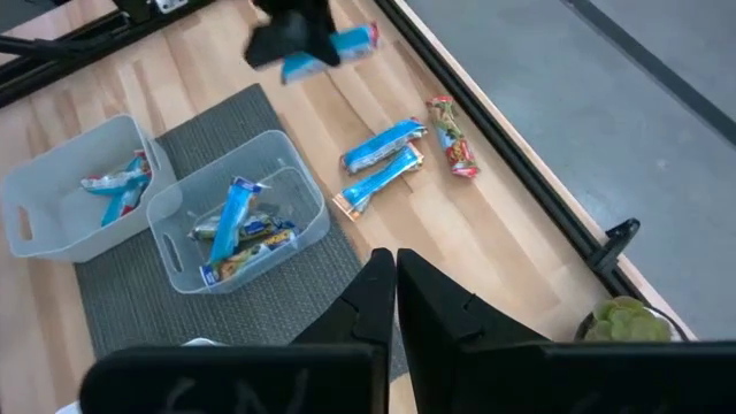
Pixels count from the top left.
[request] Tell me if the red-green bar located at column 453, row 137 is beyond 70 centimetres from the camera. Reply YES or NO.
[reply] NO
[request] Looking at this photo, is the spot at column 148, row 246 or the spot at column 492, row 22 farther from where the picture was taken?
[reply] the spot at column 492, row 22
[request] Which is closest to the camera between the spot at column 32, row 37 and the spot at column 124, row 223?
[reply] the spot at column 124, row 223
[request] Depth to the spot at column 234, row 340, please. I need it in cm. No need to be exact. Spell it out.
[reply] forty-seven centimetres
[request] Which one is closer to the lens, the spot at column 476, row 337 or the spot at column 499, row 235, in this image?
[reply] the spot at column 476, row 337
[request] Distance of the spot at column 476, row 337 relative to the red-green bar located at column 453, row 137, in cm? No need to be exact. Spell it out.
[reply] forty-seven centimetres
